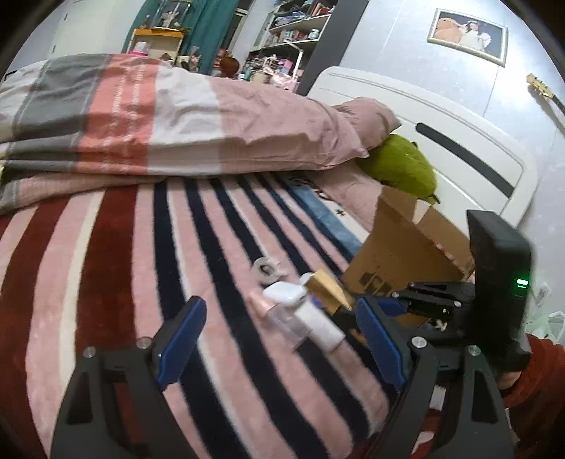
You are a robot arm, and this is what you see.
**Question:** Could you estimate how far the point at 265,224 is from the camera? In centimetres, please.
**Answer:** Looks like 41.7 centimetres.

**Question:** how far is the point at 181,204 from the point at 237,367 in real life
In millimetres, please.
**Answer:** About 307 millimetres, straight-line.

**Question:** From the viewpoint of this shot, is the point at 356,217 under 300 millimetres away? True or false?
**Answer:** False

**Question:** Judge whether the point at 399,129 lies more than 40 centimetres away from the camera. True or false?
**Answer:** True

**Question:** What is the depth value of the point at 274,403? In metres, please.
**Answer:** The camera is 0.168 metres from the point at 274,403.

